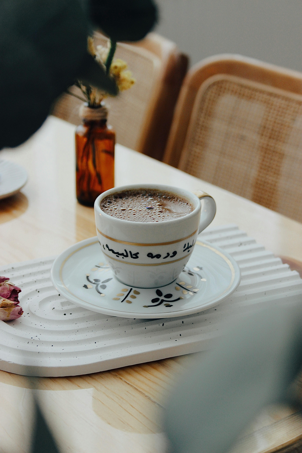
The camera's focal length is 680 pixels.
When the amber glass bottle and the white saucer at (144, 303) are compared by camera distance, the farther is the amber glass bottle.
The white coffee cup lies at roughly 45.3 cm from the camera.
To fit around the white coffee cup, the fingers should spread 8.1 cm.
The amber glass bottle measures 3.6 cm across.
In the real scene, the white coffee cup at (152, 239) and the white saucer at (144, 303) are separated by 4.3 cm, point to point.
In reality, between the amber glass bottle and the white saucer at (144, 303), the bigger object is the white saucer.
